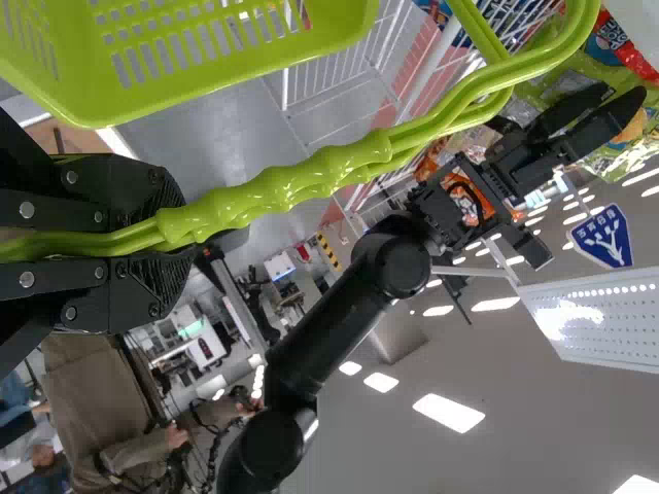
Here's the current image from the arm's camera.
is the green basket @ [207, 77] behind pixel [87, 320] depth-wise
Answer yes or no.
Yes.
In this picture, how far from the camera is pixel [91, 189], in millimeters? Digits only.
155
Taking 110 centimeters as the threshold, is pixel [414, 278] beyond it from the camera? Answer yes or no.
No.
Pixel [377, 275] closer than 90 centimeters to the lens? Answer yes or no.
Yes.
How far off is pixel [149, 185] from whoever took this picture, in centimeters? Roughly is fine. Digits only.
18
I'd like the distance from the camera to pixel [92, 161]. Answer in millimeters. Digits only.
157
